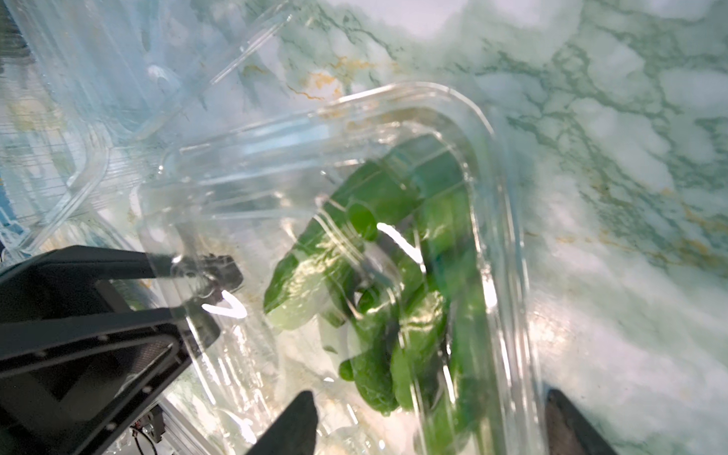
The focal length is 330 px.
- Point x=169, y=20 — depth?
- Along the camera's viewing axis, point x=169, y=20 is 19.5 centimetres out.
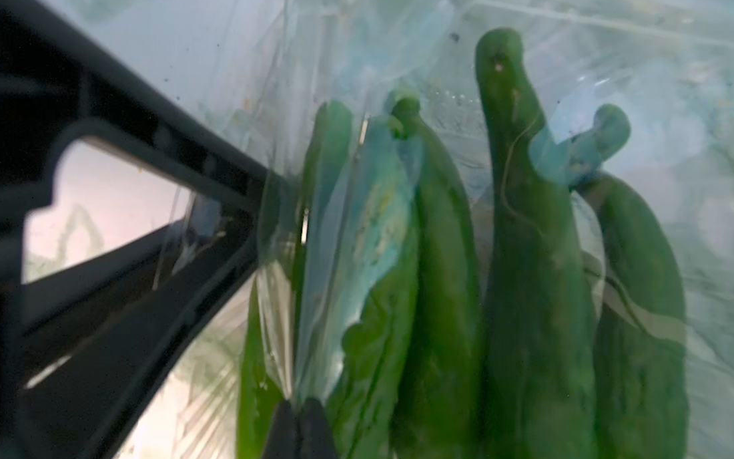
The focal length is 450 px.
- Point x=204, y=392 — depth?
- Along the camera's viewing axis, point x=204, y=392 is 13.9 centimetres out.
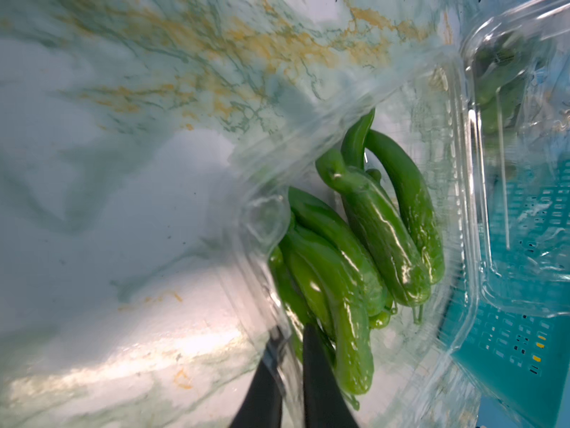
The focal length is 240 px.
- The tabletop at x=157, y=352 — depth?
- Along the camera's viewing axis, the tabletop at x=157, y=352 is 10.6 centimetres out.
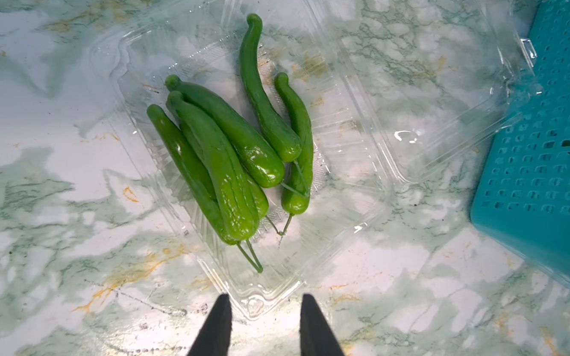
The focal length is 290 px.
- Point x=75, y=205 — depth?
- Along the camera's viewing axis, point x=75, y=205 is 17.9 centimetres out.
